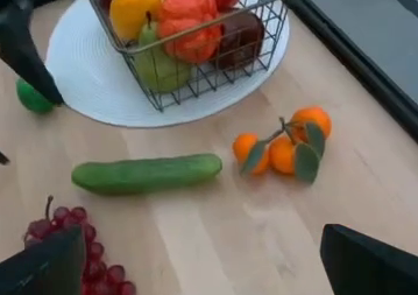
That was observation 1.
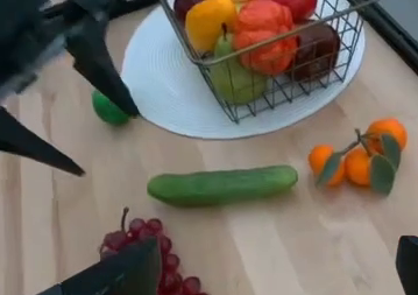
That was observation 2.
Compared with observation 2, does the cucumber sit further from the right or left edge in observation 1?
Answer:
right
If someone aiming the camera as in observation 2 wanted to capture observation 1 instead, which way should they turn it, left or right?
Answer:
right
